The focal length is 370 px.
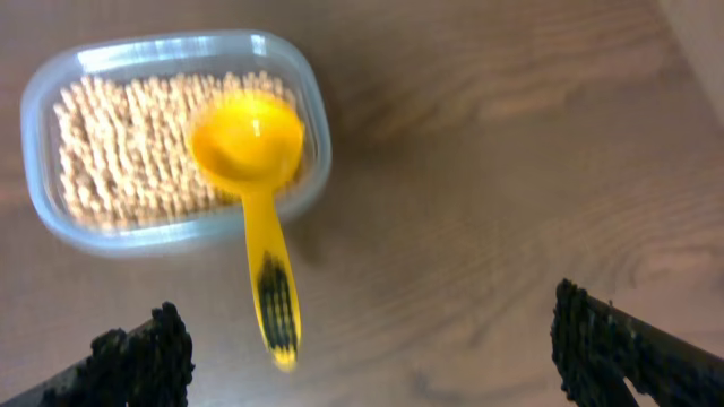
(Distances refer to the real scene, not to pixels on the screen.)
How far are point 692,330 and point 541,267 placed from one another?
0.16m

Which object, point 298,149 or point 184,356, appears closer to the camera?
point 184,356

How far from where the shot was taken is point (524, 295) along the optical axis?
302 millimetres

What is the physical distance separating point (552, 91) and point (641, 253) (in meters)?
0.17

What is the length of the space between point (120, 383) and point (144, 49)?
21.0 centimetres

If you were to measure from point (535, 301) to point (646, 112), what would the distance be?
24.7 cm

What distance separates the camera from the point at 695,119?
392mm

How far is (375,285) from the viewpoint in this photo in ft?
0.92

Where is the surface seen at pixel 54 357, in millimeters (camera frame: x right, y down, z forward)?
(-192, 99, 230)

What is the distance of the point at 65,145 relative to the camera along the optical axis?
0.675 ft

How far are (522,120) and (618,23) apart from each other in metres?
0.19

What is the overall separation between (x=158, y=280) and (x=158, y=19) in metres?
0.21

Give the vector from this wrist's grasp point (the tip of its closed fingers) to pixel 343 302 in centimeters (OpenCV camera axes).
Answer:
(-1.1, 4.0, 17.8)

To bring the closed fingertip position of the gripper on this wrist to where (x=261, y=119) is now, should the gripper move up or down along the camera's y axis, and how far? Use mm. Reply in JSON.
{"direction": "up", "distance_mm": 87}

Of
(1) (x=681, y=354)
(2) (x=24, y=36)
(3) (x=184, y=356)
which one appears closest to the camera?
(1) (x=681, y=354)

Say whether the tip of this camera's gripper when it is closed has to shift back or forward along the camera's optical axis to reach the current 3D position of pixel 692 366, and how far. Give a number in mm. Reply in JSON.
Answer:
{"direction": "back", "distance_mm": 35}

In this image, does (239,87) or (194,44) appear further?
(239,87)

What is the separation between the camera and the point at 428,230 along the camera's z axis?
300 mm

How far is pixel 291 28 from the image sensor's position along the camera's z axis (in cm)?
32.6

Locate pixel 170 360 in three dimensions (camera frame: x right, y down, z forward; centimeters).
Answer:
(-4.5, 3.8, 8.7)

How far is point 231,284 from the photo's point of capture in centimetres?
26.0

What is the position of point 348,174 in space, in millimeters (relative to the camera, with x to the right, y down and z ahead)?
(-8, -22, 300)

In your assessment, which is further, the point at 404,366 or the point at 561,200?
the point at 561,200

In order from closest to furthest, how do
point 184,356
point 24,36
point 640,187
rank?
point 184,356 → point 24,36 → point 640,187

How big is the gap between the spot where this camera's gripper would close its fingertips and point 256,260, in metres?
0.11

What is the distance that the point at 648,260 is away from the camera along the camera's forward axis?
0.34m

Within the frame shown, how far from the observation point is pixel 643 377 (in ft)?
0.22
